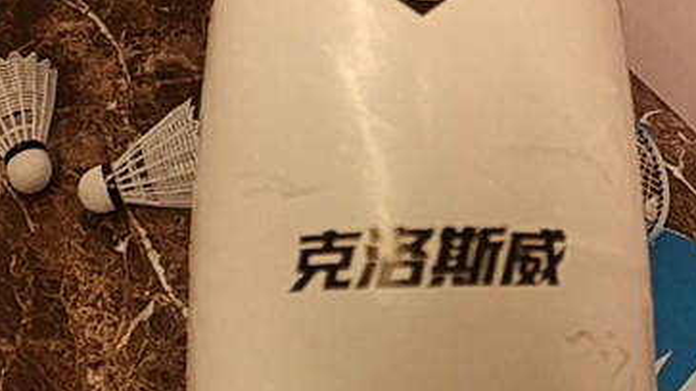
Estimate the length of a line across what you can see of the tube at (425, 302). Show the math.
Actual size ≈ 5.2 cm
Opposite edges: (190, 302), (650, 302)
Size in the image = 650 − 190 = 460 px
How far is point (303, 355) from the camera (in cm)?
6.0
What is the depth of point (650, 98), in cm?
62.9
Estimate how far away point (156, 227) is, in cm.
34.5
